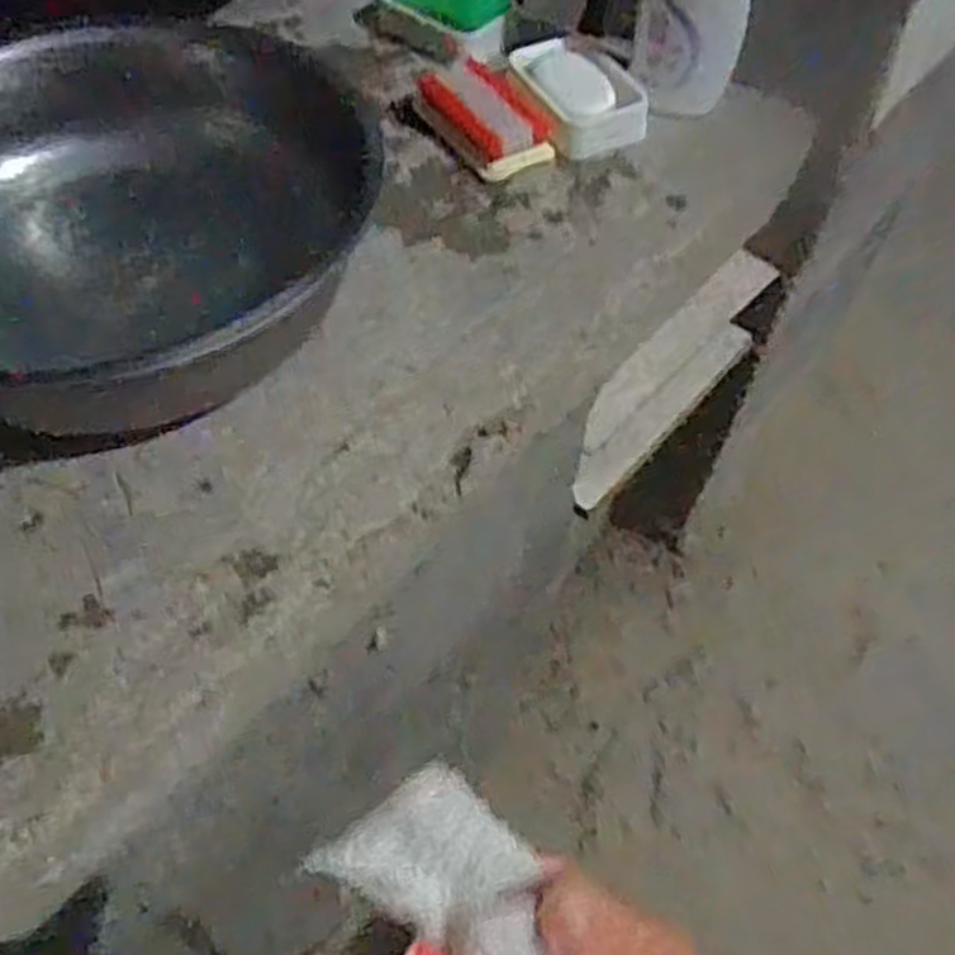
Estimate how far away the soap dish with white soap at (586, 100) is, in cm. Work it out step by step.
Edges: (551, 40), (619, 149)
Physical size across the view ≈ 10.6 cm
Apparent size = sqrt((619 - 551)^2 + (149 - 40)^2) = 128 px
Focal length ≈ 1010 px
Depth = focal length * physical size / apparent size = 1010 * 10.6 / 128 = 83.6 cm
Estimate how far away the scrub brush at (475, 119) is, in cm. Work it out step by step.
Edges: (437, 69), (534, 166)
Physical size across the view ≈ 11.2 cm
Apparent size = sqrt((534 - 437)^2 + (166 - 69)^2) = 137 px
Depth = focal length * physical size / apparent size = 1010 * 11.2 / 137 = 82.6 cm
